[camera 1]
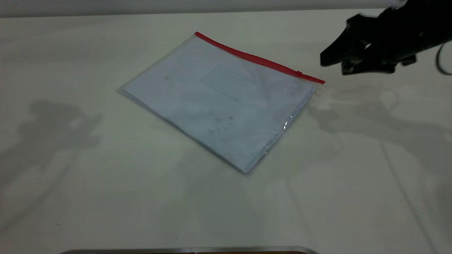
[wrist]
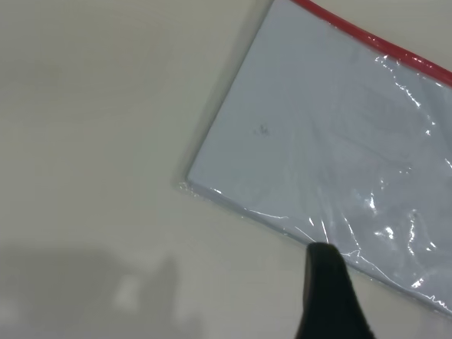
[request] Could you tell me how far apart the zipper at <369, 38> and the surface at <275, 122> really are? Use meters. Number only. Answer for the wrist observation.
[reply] 0.146
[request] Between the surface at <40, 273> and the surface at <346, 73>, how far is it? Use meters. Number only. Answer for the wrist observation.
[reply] 0.341
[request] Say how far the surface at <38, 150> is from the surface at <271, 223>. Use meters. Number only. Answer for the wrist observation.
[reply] 0.207
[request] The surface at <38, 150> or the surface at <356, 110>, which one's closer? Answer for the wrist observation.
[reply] surface at <38, 150>
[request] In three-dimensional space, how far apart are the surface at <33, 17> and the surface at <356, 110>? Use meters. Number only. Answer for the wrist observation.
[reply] 0.312
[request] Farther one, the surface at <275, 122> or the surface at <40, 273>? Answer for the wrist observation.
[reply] surface at <275, 122>
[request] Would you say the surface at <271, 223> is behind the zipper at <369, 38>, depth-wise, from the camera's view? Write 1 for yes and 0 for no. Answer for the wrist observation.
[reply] 0
